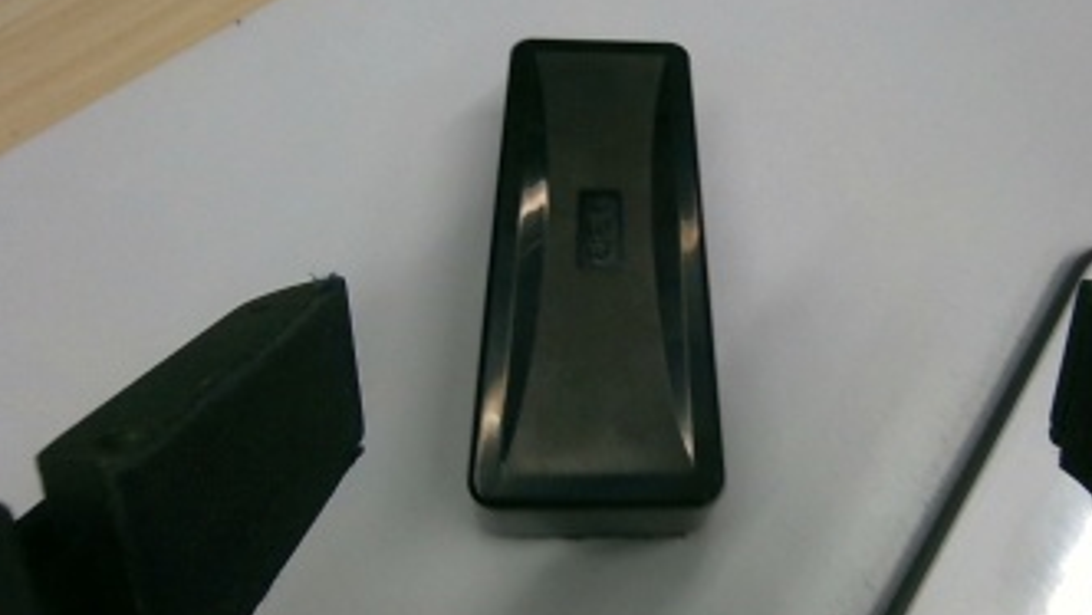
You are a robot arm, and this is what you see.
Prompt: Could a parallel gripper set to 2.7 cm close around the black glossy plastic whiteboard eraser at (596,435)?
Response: no

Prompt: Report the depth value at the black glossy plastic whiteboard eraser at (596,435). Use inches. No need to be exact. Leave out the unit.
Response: 6

